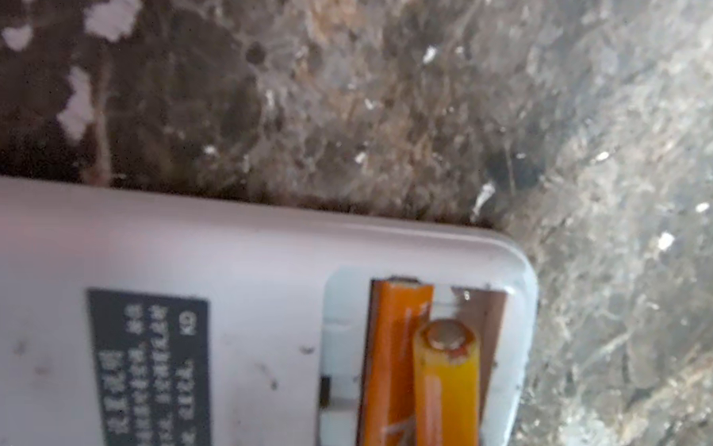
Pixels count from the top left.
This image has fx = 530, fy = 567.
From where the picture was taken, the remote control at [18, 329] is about 94 mm away.
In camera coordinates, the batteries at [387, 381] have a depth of 91 mm.
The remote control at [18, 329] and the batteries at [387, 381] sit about 57 mm from each other.
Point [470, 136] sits 87 mm from the camera.
